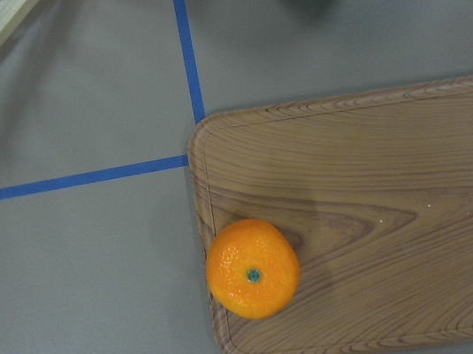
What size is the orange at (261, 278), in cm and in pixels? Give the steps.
True size ~ 6.9 cm
Opposite edges: (217, 234), (286, 303)
Size in the image = sqrt((286 - 217)**2 + (303 - 234)**2) = 98 px
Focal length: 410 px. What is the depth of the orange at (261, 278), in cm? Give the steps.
Depth = focal length * true size / size in the image = 410 * 6.9 / 98 = 28.9 cm
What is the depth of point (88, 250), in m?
0.360
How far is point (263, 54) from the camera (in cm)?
36.0
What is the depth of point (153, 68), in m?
0.364
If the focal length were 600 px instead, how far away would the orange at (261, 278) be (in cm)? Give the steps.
Depth = focal length * true size / size in the image = 600 * 6.9 / 98 = 42.2 cm
